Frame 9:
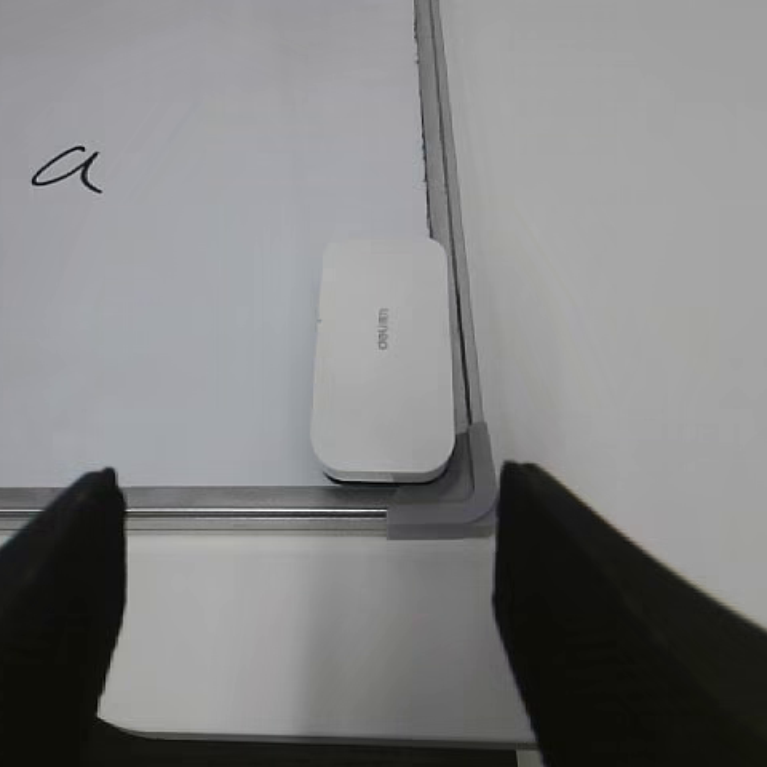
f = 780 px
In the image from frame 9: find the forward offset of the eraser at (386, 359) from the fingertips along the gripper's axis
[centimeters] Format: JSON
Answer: {"value_cm": 21.2}
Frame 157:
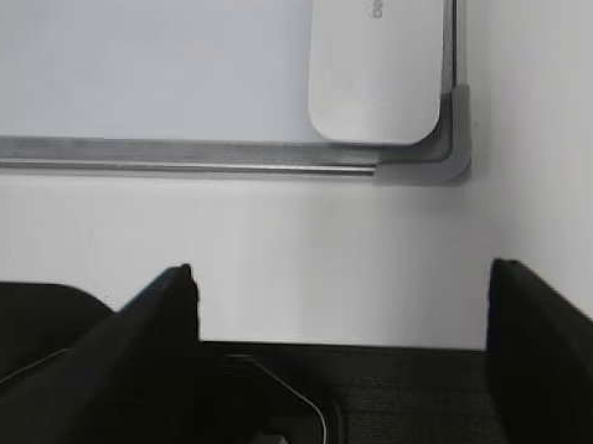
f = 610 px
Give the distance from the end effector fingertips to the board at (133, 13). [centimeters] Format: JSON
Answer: {"value_cm": 25.5}
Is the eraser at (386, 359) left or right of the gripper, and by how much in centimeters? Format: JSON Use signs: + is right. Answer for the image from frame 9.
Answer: {"right_cm": 3.9}
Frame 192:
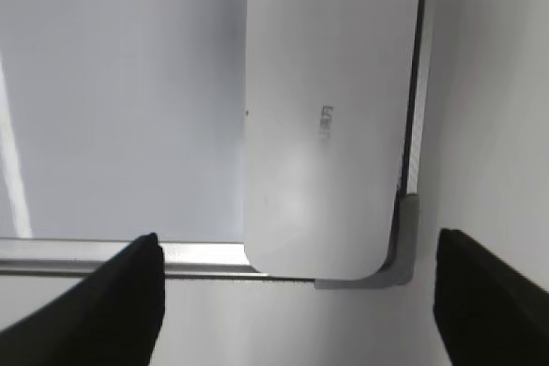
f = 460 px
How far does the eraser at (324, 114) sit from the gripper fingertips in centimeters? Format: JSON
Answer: {"value_cm": 7.5}
